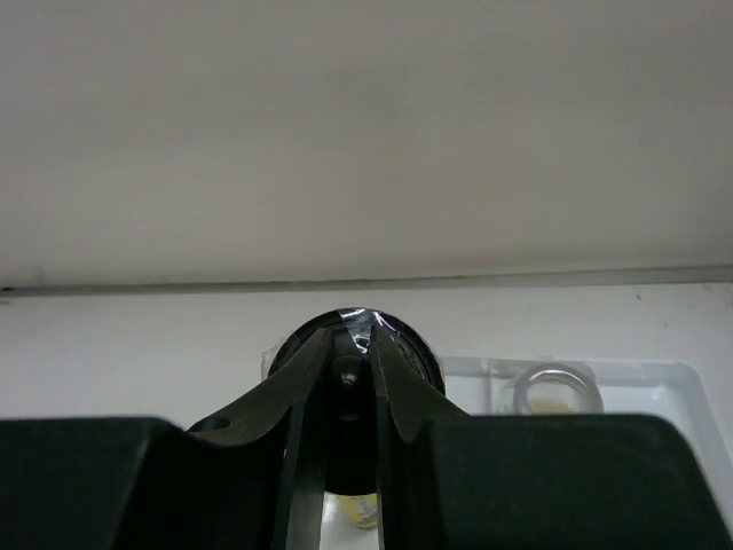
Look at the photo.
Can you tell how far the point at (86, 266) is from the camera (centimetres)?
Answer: Looks like 68.3 centimetres.
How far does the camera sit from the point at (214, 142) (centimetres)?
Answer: I'd estimate 49.8 centimetres.
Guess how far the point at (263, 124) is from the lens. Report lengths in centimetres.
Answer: Estimated at 47.6 centimetres.
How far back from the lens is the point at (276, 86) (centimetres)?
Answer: The camera is 44.4 centimetres from the point at (276, 86).
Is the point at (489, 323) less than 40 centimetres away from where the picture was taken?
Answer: no
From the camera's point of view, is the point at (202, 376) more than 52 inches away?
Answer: no
